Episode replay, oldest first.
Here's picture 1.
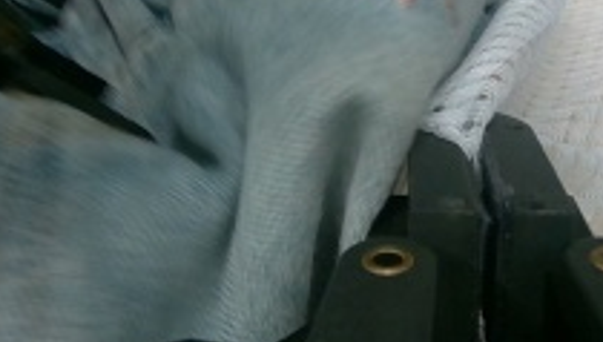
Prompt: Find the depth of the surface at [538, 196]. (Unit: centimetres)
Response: Estimated at 7.7 centimetres.

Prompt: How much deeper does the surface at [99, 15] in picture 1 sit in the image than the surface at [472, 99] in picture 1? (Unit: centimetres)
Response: 6.9 centimetres farther.

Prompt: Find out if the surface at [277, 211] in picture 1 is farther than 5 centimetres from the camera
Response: Yes.

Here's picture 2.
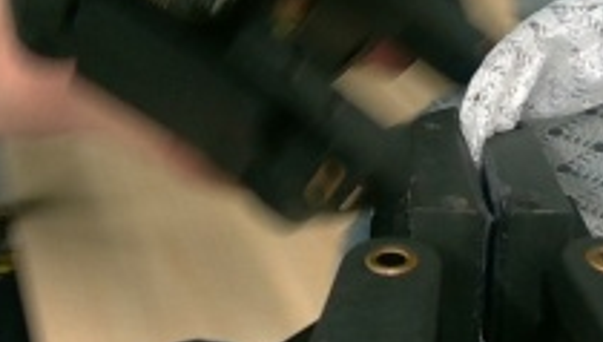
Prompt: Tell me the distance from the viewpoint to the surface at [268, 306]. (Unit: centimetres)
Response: It's 26.5 centimetres away.

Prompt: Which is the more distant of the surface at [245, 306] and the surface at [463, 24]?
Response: The surface at [245, 306] is farther.

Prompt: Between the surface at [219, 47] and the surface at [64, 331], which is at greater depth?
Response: The surface at [64, 331], it's more distant.

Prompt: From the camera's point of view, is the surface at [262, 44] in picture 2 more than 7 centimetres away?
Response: Yes.

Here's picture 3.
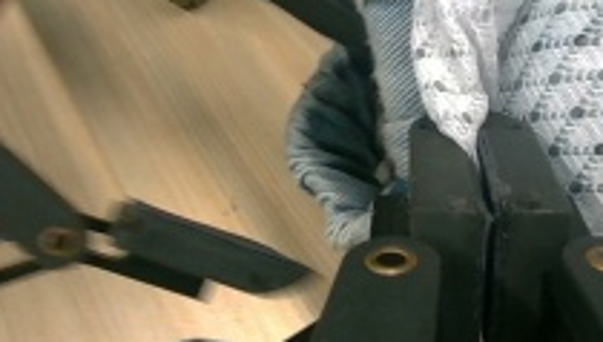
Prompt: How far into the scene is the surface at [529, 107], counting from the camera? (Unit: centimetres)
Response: I'd estimate 9.3 centimetres.

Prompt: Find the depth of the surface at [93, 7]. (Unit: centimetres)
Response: Maybe 29.2 centimetres.

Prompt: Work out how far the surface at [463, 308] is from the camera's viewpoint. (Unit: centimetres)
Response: Roughly 7.8 centimetres from the viewpoint.

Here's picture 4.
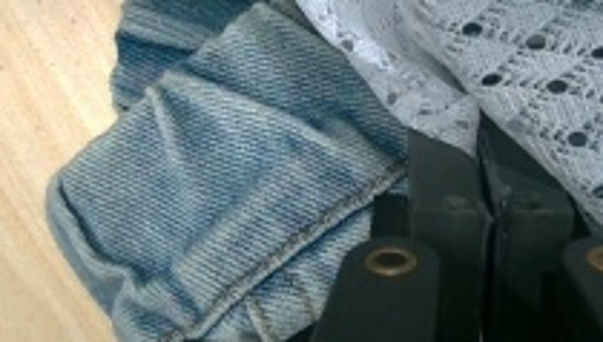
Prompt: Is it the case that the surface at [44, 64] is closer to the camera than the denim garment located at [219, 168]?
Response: No.

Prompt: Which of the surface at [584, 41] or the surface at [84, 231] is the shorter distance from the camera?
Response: The surface at [584, 41] is closer to the camera.

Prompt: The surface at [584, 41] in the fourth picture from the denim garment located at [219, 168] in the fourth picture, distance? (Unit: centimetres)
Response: I get 7.2 centimetres.

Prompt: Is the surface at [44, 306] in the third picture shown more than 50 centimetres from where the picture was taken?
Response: No.

